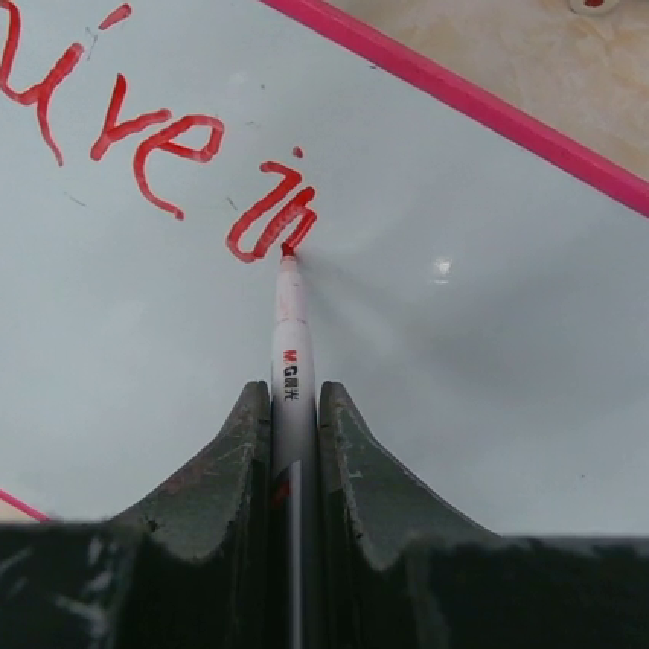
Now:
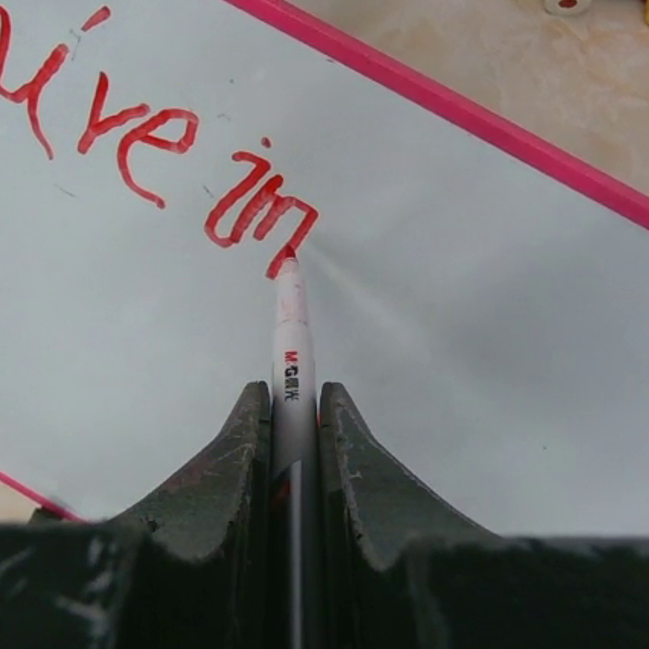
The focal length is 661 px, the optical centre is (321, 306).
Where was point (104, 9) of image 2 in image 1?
[124, 7]
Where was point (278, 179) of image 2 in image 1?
[309, 191]
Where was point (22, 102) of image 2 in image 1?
[31, 105]
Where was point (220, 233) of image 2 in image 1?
[242, 247]
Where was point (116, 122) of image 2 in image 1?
[134, 128]
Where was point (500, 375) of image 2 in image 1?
[542, 406]
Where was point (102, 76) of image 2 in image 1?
[120, 79]
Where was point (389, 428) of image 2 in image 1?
[418, 456]
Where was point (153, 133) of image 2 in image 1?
[173, 140]
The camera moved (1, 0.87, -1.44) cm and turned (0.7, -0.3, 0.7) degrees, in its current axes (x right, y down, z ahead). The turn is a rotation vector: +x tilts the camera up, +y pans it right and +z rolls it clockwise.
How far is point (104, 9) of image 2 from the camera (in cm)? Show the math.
Match in image 1: (124, 7)
Lens distortion: small
Corrected for the turn = (124, 7) rotated by (-0.7, 0.3, -0.7) degrees = (125, 20)
Shift in x = 125 − 104 = 21 px
Pixels from centre = 125 − 321 = -196 px
Depth = (focal length × move right − pixels from centre × move ahead) / shift = (661 × 1 − (-196) × (-1.44)) / 21 = (661 − 282.24) / 21 = 378.76 / 21 = 18.0 cm
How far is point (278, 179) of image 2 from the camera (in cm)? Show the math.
Match in image 1: (309, 191)
Lens distortion: small
Corrected for the turn = (309, 191) rotated by (-0.7, 0.3, -0.7) degrees = (311, 199)
Shift in x = 311 − 278 = 33 px
Pixels from centre = 311 − 321 = -10 px
Depth = (focal length × move right − pixels from centre × move ahead) / shift = (661 × 1 − (-10) × (-1.44)) / 33 = (661 − 14.4) / 33 = 646.6 / 33 = 19.6 cm
